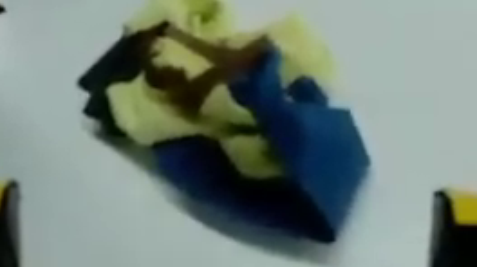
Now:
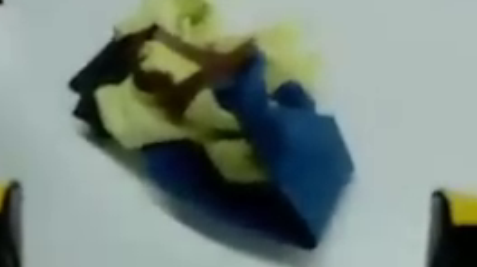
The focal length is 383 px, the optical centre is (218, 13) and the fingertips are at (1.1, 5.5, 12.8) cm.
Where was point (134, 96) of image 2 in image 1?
[146, 93]
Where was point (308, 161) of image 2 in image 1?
[324, 155]
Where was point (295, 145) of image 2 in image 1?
[312, 139]
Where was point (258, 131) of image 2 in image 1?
[274, 126]
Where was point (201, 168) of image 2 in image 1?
[216, 164]
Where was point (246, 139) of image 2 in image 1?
[262, 134]
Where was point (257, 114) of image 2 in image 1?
[273, 109]
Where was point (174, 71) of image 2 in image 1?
[187, 67]
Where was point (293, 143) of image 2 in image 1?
[310, 137]
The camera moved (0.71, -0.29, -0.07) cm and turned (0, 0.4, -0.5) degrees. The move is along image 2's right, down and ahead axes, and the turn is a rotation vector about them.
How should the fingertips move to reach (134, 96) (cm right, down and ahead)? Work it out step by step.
In image 1: (146, 93)
Lens distortion: small
With the camera's turn undone = (146, 93) rotated by (0, -0.4, 0.5) degrees = (143, 92)
Disparity in x = 143 - 134 = 9 px, too small to triangulate
Depth ≈ 28.9 cm
Right of the camera ≈ -6.6 cm
Down from the camera ≈ 6.5 cm
From the fingertips = (right, down, depth) - fingertips = (-6.6, 6.5, 28.9) - (1.1, 5.5, 12.8) = (-7.7, 1.0, 16.1) cm
If I closed now, would that point be between the fingertips? no
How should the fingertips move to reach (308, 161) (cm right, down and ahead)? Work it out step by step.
In image 1: (324, 155)
Lens distortion: too large to triangulate
Depth ≈ 19.4 cm
Right of the camera ≈ 4.9 cm
Down from the camera ≈ 8.1 cm
From the fingertips = (right, down, depth) - fingertips = (4.9, 8.1, 19.4) - (1.1, 5.5, 12.8) = (3.8, 2.6, 6.6) cm
If I closed now, would that point be between the fingertips? no
